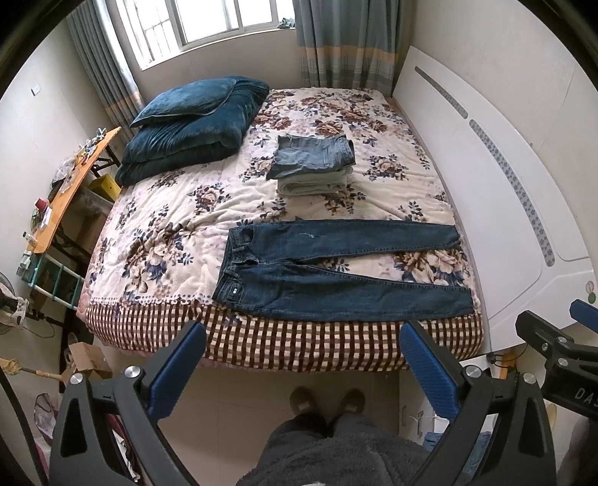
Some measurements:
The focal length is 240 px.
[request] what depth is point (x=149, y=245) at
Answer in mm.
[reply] 854mm from the camera.
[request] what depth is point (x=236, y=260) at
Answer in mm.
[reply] 777mm from the camera.
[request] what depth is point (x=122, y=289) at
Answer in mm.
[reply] 760mm from the camera.
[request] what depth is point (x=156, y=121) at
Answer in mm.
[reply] 1054mm from the camera.
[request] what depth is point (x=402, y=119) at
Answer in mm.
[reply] 1198mm from the camera.
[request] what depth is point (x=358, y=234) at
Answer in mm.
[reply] 806mm from the camera.
